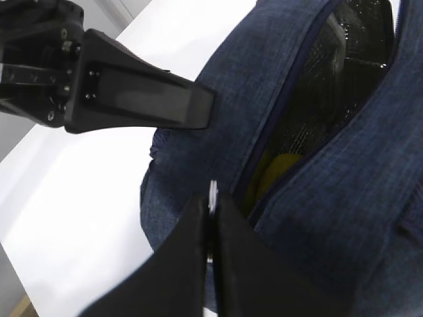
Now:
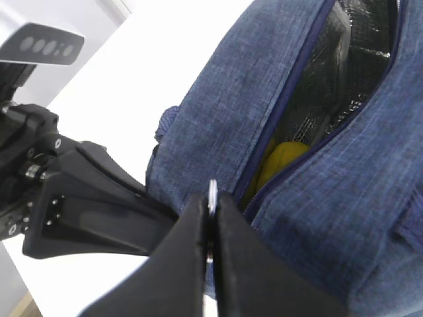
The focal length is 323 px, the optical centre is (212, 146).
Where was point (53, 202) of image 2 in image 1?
moved
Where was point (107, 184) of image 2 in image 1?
moved
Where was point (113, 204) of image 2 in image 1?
moved
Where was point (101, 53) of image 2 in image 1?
hidden
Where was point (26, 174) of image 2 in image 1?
moved
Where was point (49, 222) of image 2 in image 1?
moved
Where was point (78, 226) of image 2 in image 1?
moved
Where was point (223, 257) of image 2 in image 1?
on the gripper
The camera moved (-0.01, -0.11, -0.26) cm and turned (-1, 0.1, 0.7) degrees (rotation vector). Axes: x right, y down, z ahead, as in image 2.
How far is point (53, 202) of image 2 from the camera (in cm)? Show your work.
In image 1: it moved, so can't triangulate
Depth by eye ≈ 18.4 cm
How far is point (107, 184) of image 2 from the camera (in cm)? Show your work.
In image 1: it moved, so can't triangulate
Depth by eye ≈ 19.1 cm
